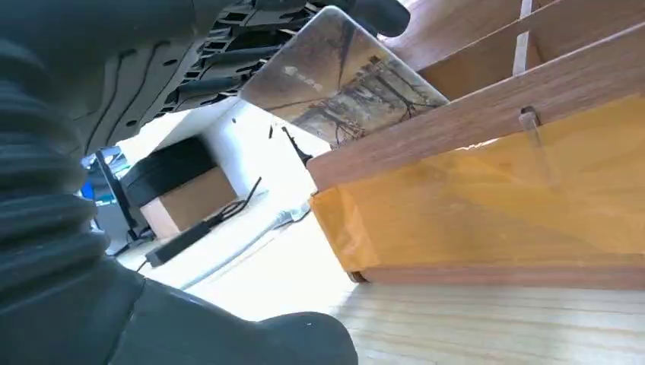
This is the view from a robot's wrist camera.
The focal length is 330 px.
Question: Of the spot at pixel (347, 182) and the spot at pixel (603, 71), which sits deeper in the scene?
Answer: spot at pixel (347, 182)

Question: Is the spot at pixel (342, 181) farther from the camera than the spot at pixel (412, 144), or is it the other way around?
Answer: spot at pixel (342, 181)

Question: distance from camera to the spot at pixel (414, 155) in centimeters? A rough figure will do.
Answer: 11

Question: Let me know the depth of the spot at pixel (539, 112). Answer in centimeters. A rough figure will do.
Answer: 8

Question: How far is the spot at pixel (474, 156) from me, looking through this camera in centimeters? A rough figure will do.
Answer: 10

